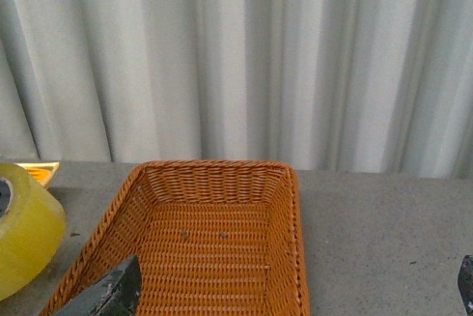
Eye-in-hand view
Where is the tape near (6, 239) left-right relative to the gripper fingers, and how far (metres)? Left by 0.202 m.
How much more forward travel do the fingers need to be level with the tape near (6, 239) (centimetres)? 15.1 cm.
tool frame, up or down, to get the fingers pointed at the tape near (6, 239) Down.
